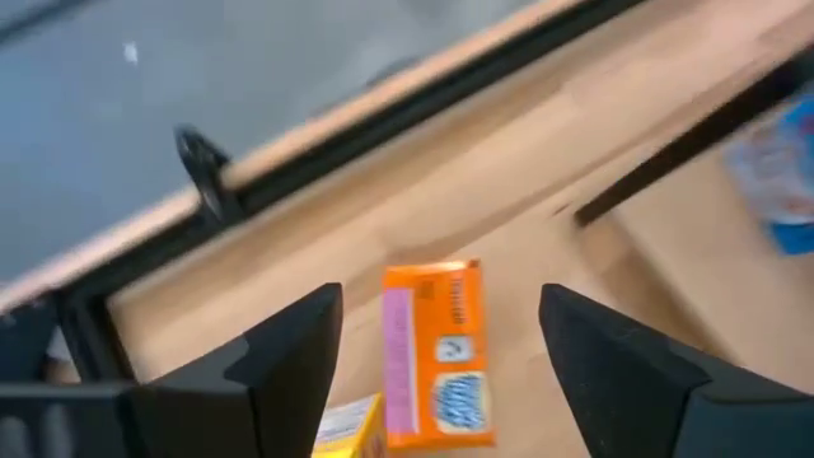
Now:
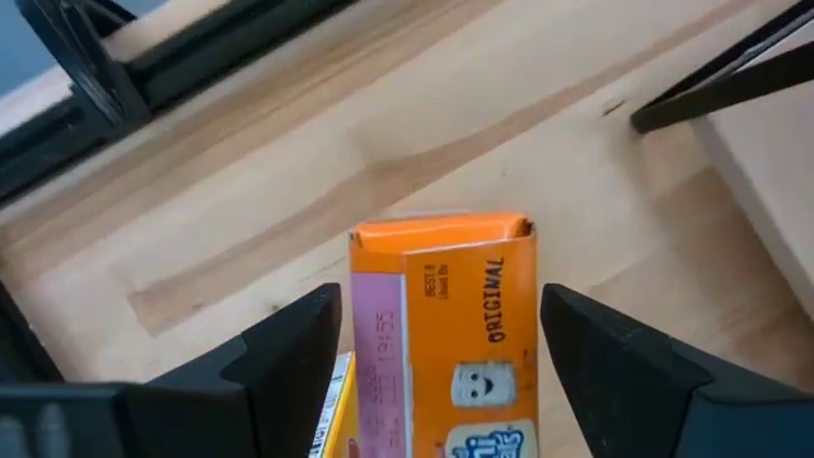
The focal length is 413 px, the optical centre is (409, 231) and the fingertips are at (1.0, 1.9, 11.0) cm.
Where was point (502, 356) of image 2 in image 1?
[465, 332]
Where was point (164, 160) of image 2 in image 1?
[249, 250]
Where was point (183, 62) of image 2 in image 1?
[267, 187]
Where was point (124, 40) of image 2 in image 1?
[230, 174]
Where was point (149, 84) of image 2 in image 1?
[246, 199]
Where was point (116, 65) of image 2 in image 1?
[228, 188]
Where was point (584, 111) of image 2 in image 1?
[540, 212]
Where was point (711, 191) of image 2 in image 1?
[635, 269]
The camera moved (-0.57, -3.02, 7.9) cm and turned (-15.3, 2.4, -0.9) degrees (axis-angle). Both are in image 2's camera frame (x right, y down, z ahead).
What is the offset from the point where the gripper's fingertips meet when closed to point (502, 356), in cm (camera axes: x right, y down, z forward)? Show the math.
Same point in image 1: (465, 332)
Lens distortion: small
Without the rotation = (465, 332) rotated by (15.3, -2.4, 0.9) degrees = (445, 220)
Parallax in y = 220 - 356 = -136 px
Pixels from centre = 220 - 231 = -11 px
Depth = (focal length * move down - pixels from centre * move ahead) / parallax = (413 * (-3.02) - (-11) * 7.9) / (-136) = (-1247.26 - (-86.9)) / (-136) = -1160.36 / (-136) = 8.5 cm
Right of the camera = (x - centre x) * depth / focal length = (502 - 409) * 8.5 / 413 = 1.9 cm
Down from the camera = (y - centre y) * depth / focal length = (356 - 231) * 8.5 / 413 = 2.6 cm
Offset = (right, down, depth) - fingertips = (1.9, 2.6, 8.5) - (1.0, 1.9, 11.0) = (0.9, 0.7, -2.5) cm
Would closing now pinch that exact spot? maybe
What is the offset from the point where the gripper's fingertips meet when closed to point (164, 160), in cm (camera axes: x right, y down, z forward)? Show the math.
Same point in image 1: (249, 250)
Lens distortion: small
Without the rotation = (249, 250) rotated by (15.3, -2.4, 0.9) degrees = (225, 135)
Parallax in x = 225 - 164 = 61 px
Pixels from centre = 225 - 409 = -184 px
Depth = (focal length * move right - pixels from centre * move ahead) / parallax = (413 * (-0.57) - (-184) * 7.9) / 61 = (-235.41 - (-1453.6)) / 61 = 1218.19 / 61 = 20.0 cm
Right of the camera = (x - centre x) * depth / focal length = (164 - 409) * 20.0 / 413 = -11.9 cm
Down from the camera = (y - centre y) * depth / focal length = (160 - 231) * 20.0 / 413 = -3.4 cm
Offset = (right, down, depth) - fingertips = (-11.9, -3.4, 20.0) - (1.0, 1.9, 11.0) = (-12.9, -5.3, 9.0) cm
Would closing now pinch that exact spot? no
